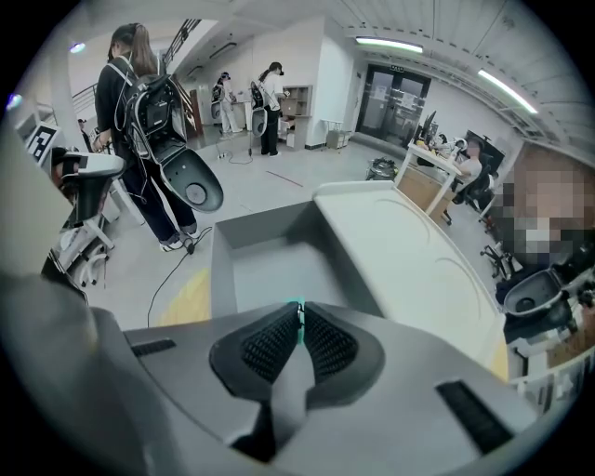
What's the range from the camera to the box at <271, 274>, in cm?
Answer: 16.7 cm
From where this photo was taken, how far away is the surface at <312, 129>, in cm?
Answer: 248.0 cm
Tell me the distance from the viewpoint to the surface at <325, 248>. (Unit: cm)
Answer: 18.9 cm
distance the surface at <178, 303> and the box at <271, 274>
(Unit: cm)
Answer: 12.5 cm
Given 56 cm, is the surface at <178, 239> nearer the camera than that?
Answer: No
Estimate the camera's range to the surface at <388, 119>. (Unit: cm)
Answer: 298.7 cm
